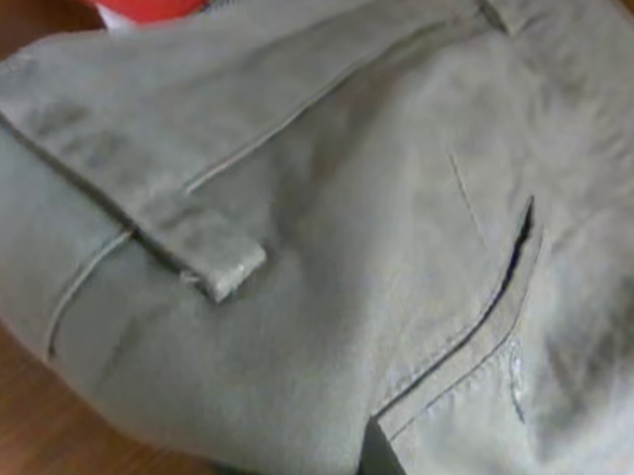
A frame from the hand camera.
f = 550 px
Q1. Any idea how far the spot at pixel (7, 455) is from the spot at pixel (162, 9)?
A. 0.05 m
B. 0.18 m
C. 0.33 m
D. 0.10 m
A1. B

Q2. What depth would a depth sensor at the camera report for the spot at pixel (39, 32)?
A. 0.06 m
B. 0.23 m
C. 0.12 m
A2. B

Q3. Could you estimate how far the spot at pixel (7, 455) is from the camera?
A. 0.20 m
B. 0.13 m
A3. A

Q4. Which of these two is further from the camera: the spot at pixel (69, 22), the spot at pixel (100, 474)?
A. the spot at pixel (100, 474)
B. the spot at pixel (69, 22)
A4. B

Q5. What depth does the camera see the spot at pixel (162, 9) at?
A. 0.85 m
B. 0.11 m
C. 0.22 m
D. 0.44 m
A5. C

